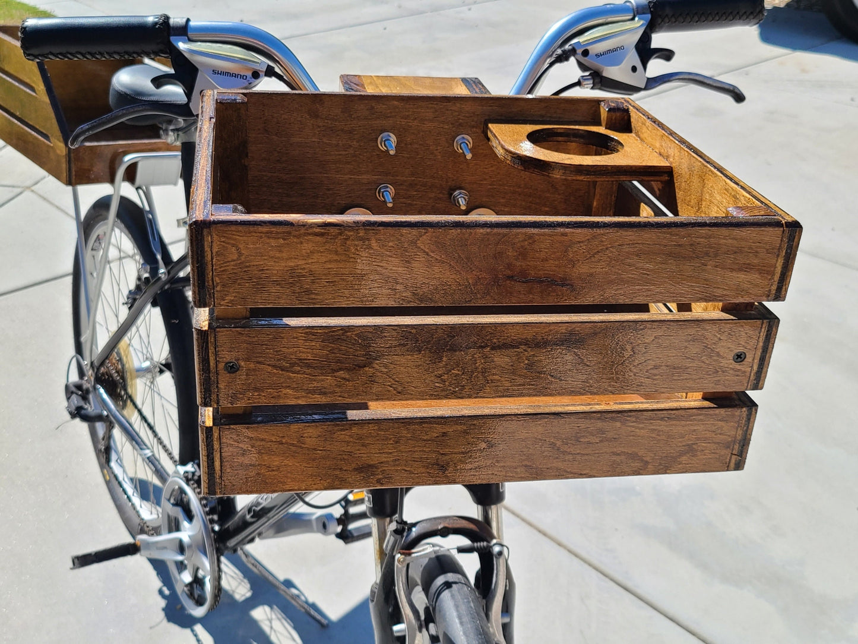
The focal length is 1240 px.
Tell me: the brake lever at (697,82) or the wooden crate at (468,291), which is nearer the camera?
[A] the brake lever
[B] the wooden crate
[B] the wooden crate
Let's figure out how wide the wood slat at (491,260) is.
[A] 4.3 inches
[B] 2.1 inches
[B] 2.1 inches
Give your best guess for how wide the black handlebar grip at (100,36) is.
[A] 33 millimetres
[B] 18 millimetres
[A] 33 millimetres
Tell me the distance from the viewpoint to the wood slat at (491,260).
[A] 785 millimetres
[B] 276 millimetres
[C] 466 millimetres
[A] 785 millimetres
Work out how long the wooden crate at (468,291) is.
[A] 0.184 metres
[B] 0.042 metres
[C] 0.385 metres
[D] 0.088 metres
[C] 0.385 metres
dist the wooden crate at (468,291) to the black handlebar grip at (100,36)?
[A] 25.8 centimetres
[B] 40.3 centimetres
[B] 40.3 centimetres
